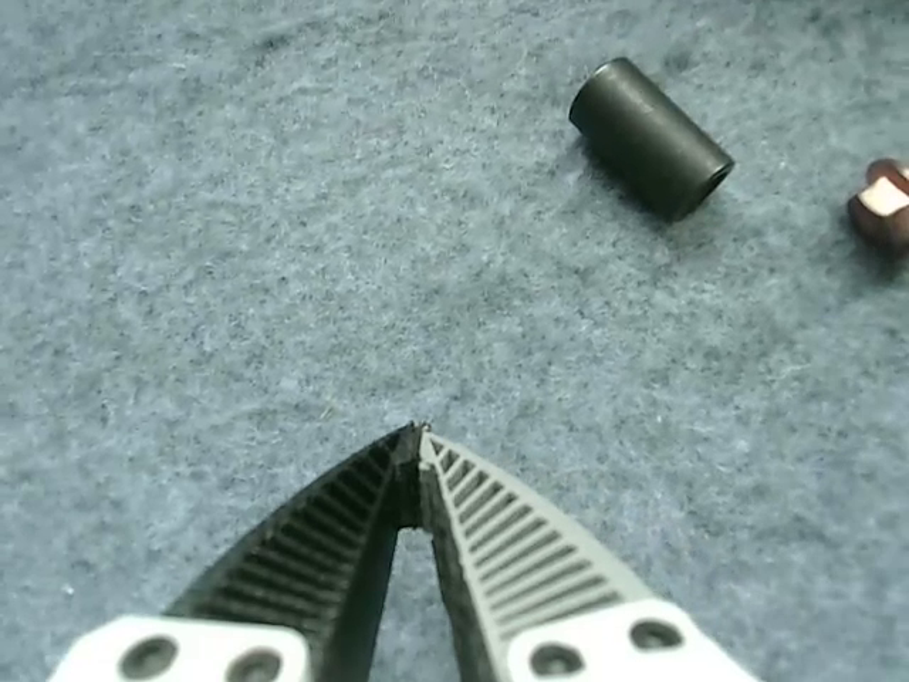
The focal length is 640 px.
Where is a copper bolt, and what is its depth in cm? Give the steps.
Pixel: (878, 209)
Endpoints: (877, 161), (877, 246)
Apparent size = 246 − 161 = 85 px
Physical size ≈ 1.7 cm
Depth = focal length × physical size ÷ apparent size = 640 × 1.7 ÷ 85 = 12.8 cm
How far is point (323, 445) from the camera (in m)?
0.149
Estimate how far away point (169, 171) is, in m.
0.169
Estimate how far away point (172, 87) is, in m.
0.174
